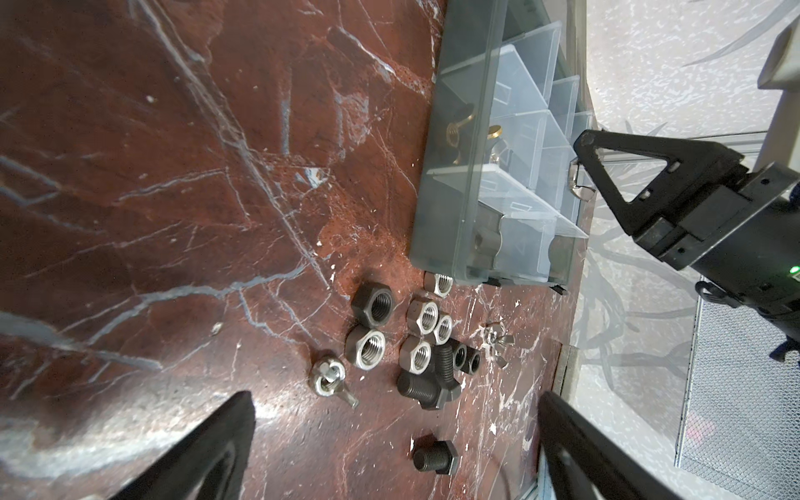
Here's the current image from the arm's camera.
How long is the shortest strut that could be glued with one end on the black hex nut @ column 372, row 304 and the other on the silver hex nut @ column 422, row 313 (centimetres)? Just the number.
3
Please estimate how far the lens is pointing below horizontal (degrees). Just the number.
43
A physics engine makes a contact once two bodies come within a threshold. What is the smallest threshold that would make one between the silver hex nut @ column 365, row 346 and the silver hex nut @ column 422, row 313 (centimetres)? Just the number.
3
